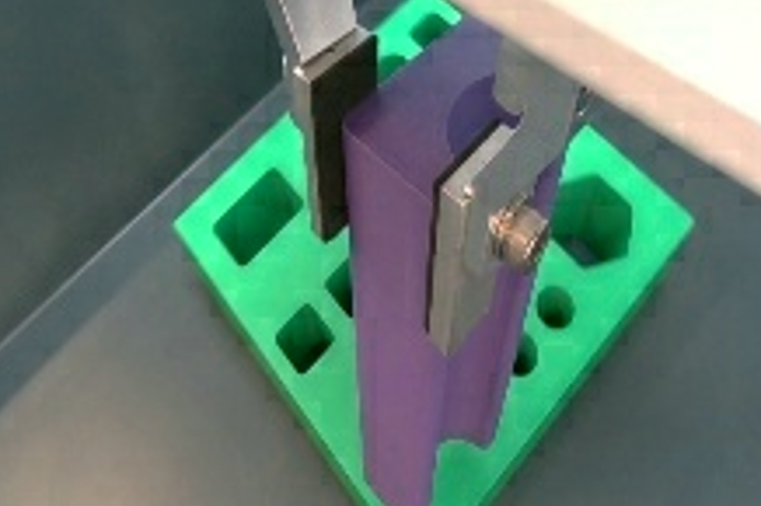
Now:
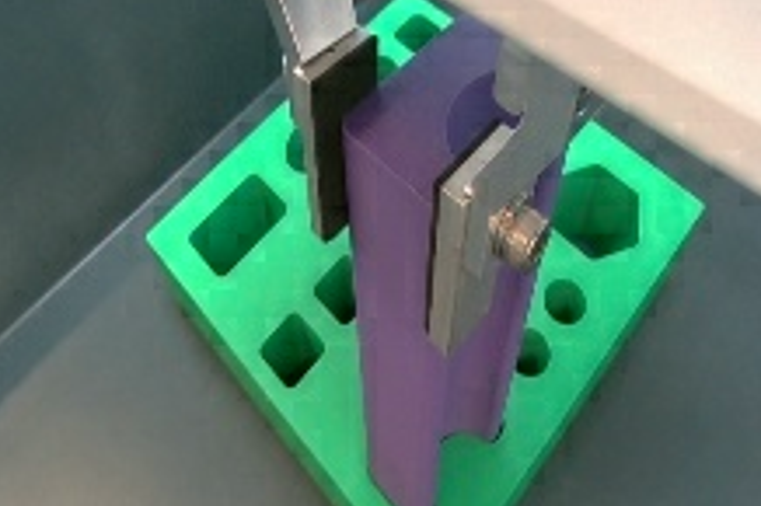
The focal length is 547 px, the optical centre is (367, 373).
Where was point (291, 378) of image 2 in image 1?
[303, 364]
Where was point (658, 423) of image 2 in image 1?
[639, 421]
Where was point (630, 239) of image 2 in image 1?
[620, 250]
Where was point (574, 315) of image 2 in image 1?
[564, 320]
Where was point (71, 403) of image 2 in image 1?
[106, 370]
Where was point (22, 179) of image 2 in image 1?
[62, 163]
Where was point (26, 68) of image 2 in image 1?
[66, 61]
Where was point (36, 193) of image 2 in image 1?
[75, 175]
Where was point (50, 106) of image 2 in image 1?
[88, 96]
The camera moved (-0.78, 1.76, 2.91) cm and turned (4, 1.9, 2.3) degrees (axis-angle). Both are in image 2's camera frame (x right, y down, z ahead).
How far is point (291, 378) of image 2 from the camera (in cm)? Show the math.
Same point in image 1: (303, 364)
Lens distortion: small
With the camera's turn undone = (303, 364) rotated by (-4, -1.9, -2.3) degrees = (285, 405)
Shift in y = 405 - 378 = 27 px
Pixels from centre = 405 - 373 = 32 px
Depth = (focal length · move down - pixels from centre · move ahead) / shift = (547 · 1.76 - 32 · 2.91) / 27 = (962.72 - 93.12) / 27 = 869.6 / 27 = 32.2 cm
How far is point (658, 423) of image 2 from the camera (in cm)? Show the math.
Same point in image 1: (639, 421)
Lens distortion: small, but non-square pixels can throw off triangulation
Depth by eye ≈ 31.0 cm
